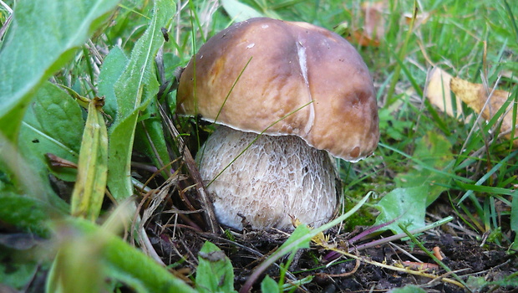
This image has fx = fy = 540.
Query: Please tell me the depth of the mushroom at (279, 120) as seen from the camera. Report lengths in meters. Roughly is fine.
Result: 0.26 m
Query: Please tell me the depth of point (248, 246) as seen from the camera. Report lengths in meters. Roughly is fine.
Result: 0.27 m
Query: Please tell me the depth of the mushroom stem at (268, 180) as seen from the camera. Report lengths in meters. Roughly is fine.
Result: 0.30 m
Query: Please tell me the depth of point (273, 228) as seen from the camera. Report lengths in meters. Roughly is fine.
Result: 0.29 m
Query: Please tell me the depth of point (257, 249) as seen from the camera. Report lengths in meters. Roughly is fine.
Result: 0.27 m
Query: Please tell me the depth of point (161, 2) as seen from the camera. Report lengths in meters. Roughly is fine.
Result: 0.26 m
